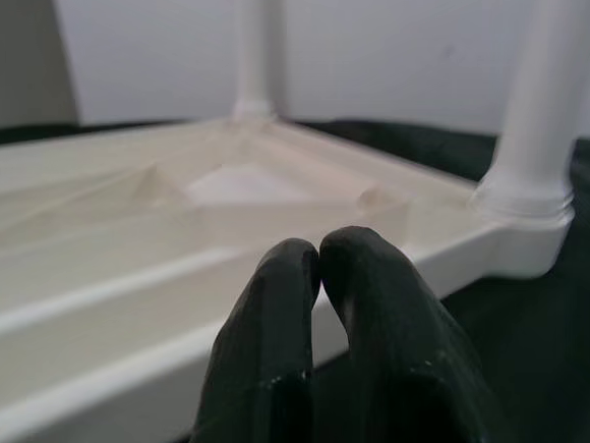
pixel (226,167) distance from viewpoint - 416 mm.
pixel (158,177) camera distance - 378 mm.
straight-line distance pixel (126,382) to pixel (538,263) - 235 mm.
